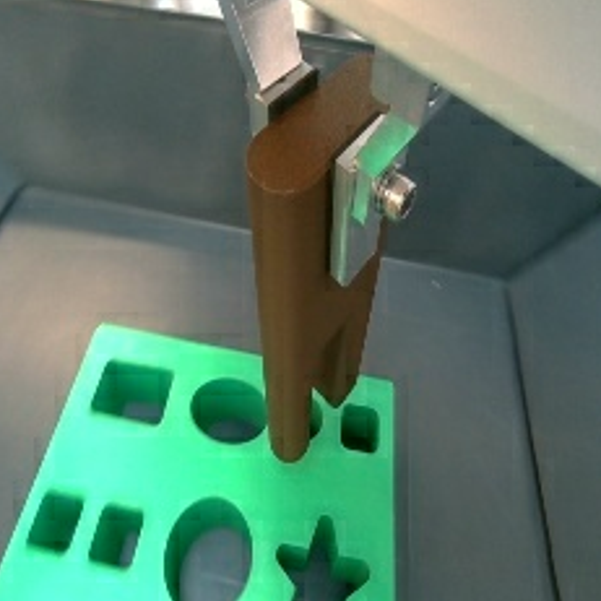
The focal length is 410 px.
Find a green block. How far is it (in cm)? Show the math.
Position in the image: (133, 472)
Edge pixels: (35, 485), (391, 485)
Span in pixels = 391 - 35 = 356 px
Real span: about 22.9 cm
Distance = focal length * real span / span in pixels = 410 * 22.9 / 356 = 26.4 cm
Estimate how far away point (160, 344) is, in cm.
30.8
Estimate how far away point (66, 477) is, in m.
0.26
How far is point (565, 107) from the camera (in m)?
0.06
